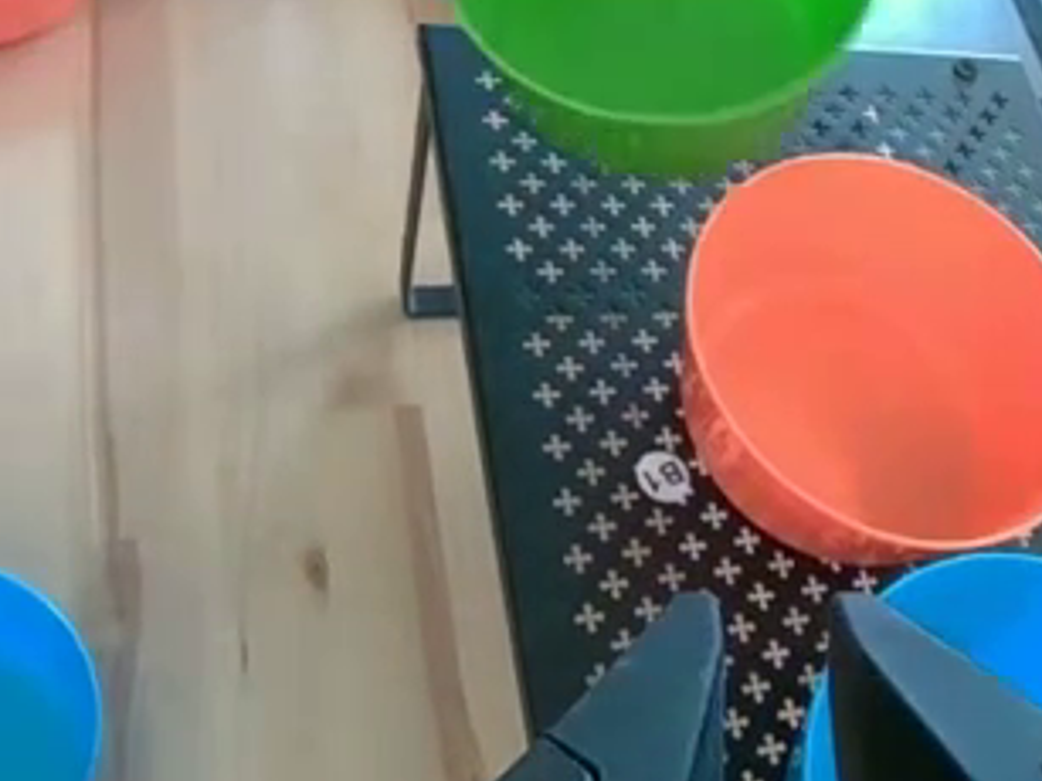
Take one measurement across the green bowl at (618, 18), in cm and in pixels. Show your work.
Real size ≈ 10.7 cm
Endpoints: (459, 18), (860, 18)
Size in pixels = 860 - 459 = 401 px
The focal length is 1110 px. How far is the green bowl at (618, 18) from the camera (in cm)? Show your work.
Distance from the camera = focal length * real size / size in pixels = 1110 * 10.7 / 401 = 29.6 cm
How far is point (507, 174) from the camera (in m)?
0.334
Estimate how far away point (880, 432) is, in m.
0.331
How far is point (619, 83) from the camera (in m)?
0.301
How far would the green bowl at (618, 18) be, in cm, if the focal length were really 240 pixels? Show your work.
Distance from the camera = focal length * real size / size in pixels = 240 * 10.7 / 401 = 6.4 cm
